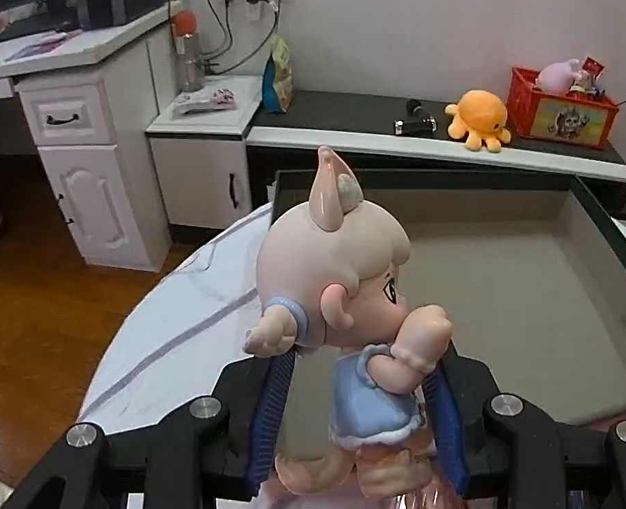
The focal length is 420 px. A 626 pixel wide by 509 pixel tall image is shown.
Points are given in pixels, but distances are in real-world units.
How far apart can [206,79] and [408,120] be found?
0.696 m

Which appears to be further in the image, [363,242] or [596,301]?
[596,301]

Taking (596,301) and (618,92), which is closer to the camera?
(596,301)

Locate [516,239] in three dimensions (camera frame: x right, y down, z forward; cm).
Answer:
(18.6, -1.1, 35.8)

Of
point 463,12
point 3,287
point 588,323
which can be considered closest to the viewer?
point 588,323

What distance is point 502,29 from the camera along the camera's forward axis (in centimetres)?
111.6

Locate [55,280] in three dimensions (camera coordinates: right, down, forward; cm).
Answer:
(-89.0, 10.6, 126.7)

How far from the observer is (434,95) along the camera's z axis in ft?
4.301

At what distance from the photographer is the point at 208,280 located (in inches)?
13.04

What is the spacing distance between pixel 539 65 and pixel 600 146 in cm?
34.4

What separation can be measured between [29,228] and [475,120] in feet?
5.515

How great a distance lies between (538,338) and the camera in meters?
0.281

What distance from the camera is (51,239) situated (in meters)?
1.409

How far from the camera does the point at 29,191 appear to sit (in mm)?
1625

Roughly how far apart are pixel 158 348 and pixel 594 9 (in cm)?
151.6

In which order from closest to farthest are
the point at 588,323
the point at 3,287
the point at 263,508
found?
the point at 263,508
the point at 588,323
the point at 3,287

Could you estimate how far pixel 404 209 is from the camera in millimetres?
360

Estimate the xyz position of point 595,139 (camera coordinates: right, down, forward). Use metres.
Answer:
(0.896, -0.351, 1.096)

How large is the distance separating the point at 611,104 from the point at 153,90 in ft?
4.636

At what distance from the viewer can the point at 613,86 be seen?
1154 millimetres

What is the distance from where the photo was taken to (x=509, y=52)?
1163 millimetres

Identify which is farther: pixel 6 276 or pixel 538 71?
pixel 6 276

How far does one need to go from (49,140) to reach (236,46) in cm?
67.6
